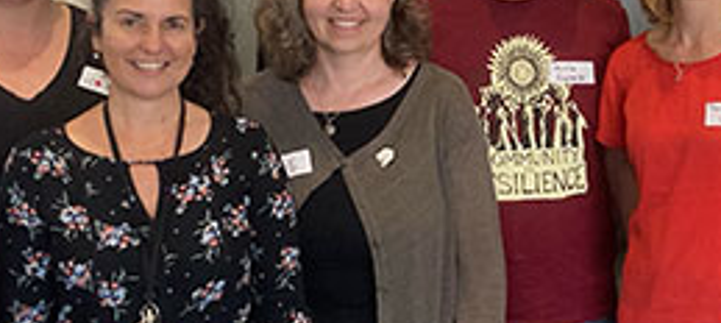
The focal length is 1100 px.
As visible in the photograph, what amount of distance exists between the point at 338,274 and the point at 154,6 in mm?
528

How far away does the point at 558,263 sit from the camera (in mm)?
2153

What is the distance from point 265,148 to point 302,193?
0.12 meters

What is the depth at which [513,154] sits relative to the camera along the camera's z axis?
218 cm

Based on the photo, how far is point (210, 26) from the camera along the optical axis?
1.92 meters

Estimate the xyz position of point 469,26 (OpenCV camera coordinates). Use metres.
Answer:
(0.22, -0.27, 2.23)

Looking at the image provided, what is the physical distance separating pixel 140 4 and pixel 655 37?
3.41 ft

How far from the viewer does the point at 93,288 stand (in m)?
1.70

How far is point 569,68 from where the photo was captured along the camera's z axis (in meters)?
2.21

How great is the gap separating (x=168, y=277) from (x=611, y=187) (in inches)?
40.0

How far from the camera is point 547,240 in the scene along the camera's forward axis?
2151mm

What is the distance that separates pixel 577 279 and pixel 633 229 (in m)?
0.15

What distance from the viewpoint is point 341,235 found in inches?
73.6

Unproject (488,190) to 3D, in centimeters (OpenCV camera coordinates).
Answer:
(23, 5, 193)

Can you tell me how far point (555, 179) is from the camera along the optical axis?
2.17 m

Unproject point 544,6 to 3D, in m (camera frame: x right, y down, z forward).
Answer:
(0.38, -0.32, 2.24)

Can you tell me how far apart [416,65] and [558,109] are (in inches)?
14.5

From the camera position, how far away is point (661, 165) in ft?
6.79
